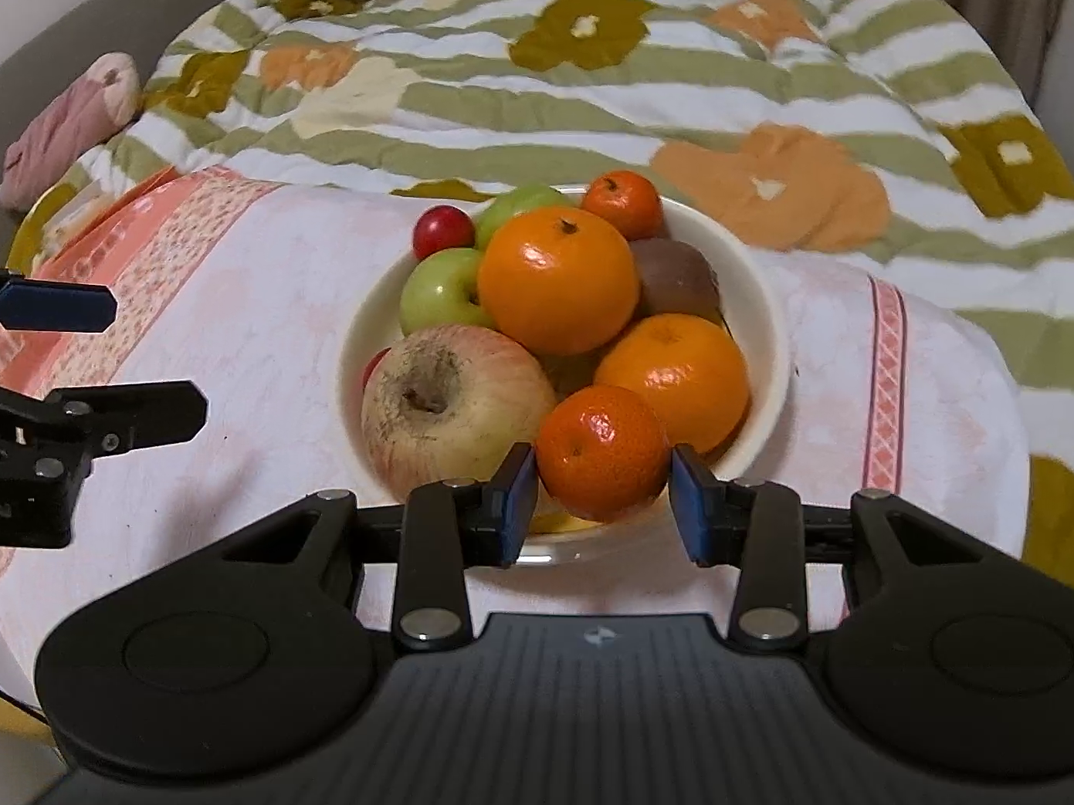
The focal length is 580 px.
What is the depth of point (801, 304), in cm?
27.7
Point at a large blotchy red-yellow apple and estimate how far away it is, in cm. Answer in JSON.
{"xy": [452, 413], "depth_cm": 18.0}
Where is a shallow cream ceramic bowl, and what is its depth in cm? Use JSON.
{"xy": [766, 341], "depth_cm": 23.4}
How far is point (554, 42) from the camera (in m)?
0.873
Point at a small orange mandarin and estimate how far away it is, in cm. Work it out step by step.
Location: (604, 451)
Edge pixels: (549, 495), (657, 413)
Apparent span = sqrt((657 - 549)**2 + (495 - 413)**2) = 136 px
True span ~ 3.3 cm
Distance = focal length * true span / apparent span = 580 * 3.3 / 136 = 14.1 cm
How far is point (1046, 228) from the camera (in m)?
0.491
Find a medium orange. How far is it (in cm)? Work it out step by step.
Location: (673, 379)
Edge pixels: (627, 332), (740, 421)
Apparent span = sqrt((740 - 627)**2 + (421 - 332)**2) = 144 px
True span ~ 5.4 cm
Distance = focal length * true span / apparent span = 580 * 5.4 / 144 = 21.8 cm
